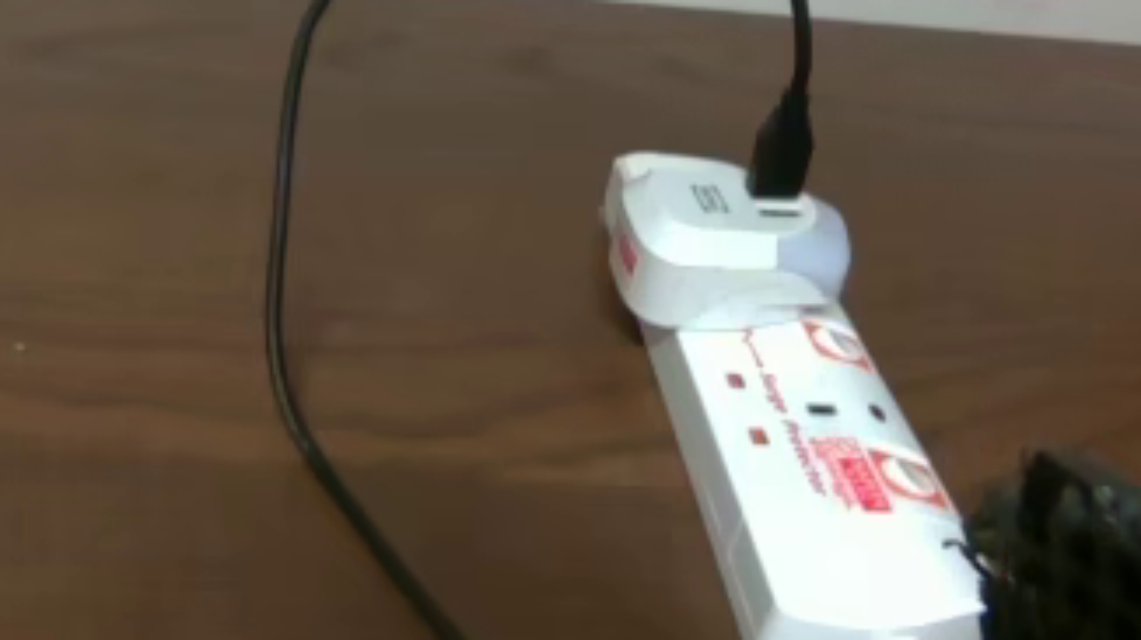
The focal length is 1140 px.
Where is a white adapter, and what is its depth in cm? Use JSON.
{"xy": [852, 582], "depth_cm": 26.8}
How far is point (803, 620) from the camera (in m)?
0.261
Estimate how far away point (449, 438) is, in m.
0.330
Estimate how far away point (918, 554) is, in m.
0.274
